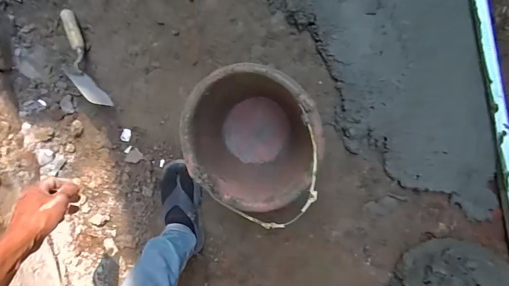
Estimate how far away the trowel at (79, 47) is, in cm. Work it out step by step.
Edges: (63, 9), (105, 105)
True span ~ 28.7 cm
Span in pixels = sqrt((105 - 63)**2 + (105 - 9)**2) = 105 px
Focal length ~ 310 px
Depth = focal length * true span / span in pixels = 310 * 28.7 / 105 = 84.7 cm
